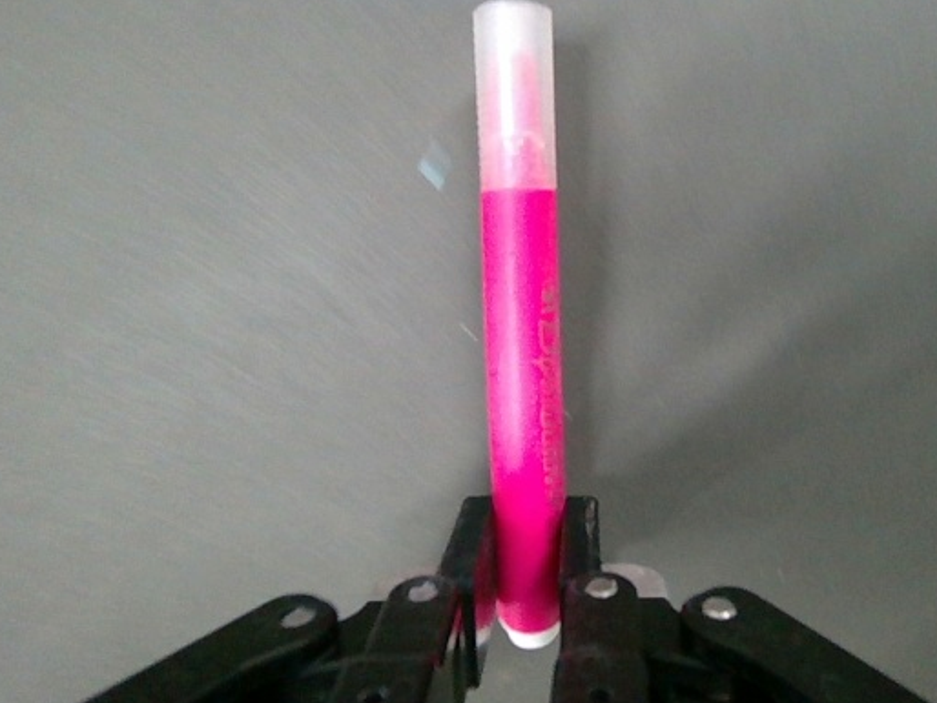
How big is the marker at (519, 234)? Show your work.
Real size: about 12.9 cm
Endpoints: (512, 0), (532, 648)
Apparent size = sqrt((532 - 512)^2 + (648 - 0)^2) = 648 px
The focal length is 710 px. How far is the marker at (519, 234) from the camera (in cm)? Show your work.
Depth = focal length * real size / apparent size = 710 * 12.9 / 648 = 14.1 cm
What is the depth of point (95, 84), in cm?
16.0
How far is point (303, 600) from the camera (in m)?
0.11
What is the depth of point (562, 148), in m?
0.16
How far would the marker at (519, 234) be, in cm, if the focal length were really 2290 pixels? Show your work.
Depth = focal length * real size / apparent size = 2290 * 12.9 / 648 = 45.6 cm
